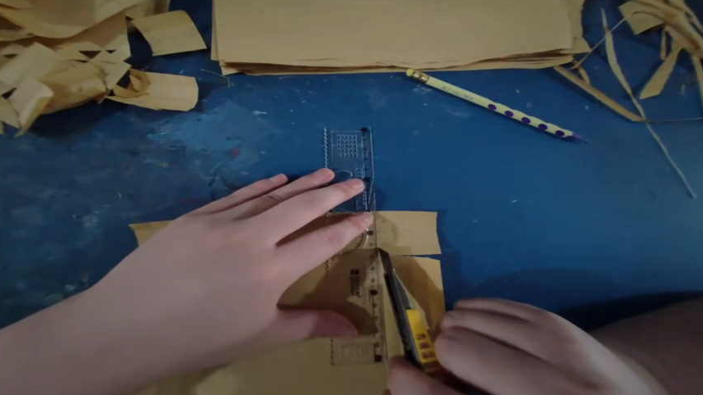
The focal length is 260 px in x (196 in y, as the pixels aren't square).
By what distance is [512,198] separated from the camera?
199 mm

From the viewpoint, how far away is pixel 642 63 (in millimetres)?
235

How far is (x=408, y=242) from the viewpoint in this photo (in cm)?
18.2

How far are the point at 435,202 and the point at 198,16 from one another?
0.267 metres

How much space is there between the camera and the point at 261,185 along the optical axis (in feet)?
0.553

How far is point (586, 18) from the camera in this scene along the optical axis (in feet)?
0.772

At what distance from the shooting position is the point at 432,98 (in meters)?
0.204

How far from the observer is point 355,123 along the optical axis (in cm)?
19.3

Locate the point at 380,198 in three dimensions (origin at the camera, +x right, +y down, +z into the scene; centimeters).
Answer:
(2.1, 0.1, 18.8)

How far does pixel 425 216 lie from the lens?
0.182 m

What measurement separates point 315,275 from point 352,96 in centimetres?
17.4

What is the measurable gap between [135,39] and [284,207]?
21.0cm

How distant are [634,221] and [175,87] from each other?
1.208ft

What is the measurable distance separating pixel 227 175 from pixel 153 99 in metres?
0.089

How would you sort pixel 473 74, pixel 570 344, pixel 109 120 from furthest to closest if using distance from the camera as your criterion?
pixel 473 74
pixel 109 120
pixel 570 344

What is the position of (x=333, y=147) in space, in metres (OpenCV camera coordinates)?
(-0.013, -0.049, 0.187)

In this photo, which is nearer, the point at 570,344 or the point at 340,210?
the point at 570,344

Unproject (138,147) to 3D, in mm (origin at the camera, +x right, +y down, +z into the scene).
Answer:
(-149, -47, 173)

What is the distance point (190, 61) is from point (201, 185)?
4.99 inches

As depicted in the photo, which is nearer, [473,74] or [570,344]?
[570,344]

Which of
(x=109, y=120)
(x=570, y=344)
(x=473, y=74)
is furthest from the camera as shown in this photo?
(x=473, y=74)

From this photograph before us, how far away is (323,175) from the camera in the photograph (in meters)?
0.175

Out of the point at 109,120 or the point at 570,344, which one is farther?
the point at 109,120
